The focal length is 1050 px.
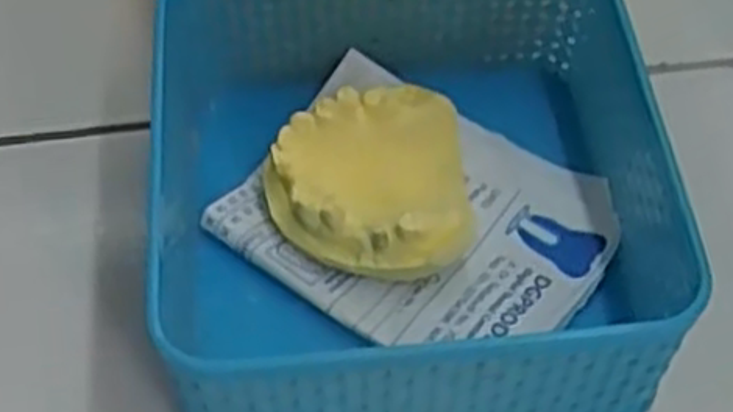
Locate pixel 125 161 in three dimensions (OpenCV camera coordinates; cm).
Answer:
(-8.0, -1.5, 34.6)

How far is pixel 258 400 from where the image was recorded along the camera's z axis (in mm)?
252

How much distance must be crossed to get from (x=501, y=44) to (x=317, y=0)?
0.211 ft

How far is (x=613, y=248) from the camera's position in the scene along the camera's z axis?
1.007 ft

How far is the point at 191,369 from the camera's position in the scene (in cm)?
23.7

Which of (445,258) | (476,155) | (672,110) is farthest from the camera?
(672,110)

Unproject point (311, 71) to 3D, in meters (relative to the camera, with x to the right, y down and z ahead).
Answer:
(-0.018, -0.044, 0.343)

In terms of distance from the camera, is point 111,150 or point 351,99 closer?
point 351,99

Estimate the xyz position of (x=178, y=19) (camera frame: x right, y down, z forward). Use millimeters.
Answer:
(-56, -56, 313)

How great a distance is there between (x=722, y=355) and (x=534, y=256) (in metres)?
0.128

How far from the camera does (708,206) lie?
386mm

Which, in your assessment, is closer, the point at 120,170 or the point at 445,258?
the point at 445,258

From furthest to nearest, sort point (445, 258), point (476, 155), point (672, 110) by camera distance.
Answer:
1. point (672, 110)
2. point (476, 155)
3. point (445, 258)

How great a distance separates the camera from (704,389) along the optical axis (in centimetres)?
39.9

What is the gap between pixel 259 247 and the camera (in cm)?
30.8

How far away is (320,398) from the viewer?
0.256 m

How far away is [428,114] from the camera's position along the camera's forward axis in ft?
1.070

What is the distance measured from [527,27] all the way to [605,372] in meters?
0.128

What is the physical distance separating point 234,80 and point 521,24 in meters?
0.095

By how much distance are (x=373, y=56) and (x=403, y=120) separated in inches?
1.17

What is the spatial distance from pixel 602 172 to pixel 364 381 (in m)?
0.114

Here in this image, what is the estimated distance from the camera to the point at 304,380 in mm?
245
